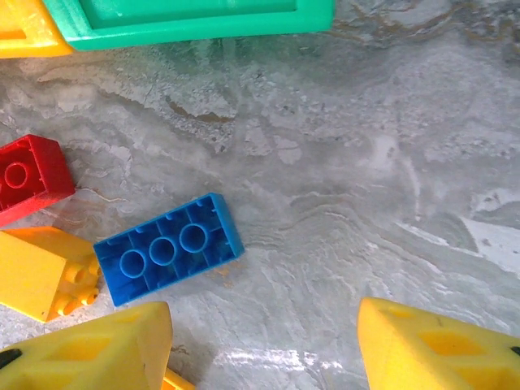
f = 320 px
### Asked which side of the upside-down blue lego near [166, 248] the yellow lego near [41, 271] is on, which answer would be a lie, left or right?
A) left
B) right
B

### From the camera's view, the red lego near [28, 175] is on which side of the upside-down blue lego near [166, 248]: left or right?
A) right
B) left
B

